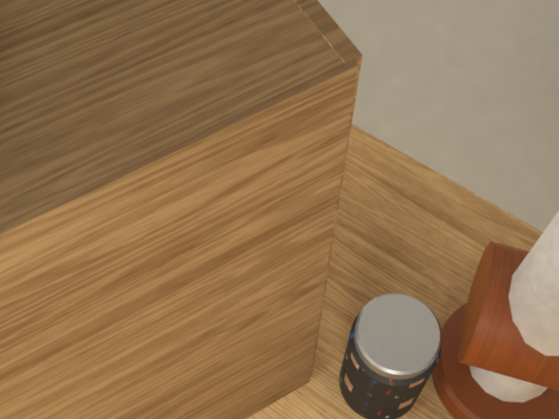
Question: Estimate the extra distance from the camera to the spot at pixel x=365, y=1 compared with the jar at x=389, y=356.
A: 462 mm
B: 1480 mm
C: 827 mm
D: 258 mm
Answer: B: 1480 mm

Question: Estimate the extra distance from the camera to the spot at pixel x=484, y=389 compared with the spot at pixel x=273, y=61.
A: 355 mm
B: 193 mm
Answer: A: 355 mm

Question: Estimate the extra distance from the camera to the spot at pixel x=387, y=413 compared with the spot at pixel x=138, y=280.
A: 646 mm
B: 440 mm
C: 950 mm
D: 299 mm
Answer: D: 299 mm

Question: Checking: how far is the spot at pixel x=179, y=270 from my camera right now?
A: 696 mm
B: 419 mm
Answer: B: 419 mm

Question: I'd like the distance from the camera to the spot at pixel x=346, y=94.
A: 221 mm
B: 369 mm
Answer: B: 369 mm

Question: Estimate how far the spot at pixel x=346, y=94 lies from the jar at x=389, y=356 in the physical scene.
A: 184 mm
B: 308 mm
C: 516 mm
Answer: B: 308 mm

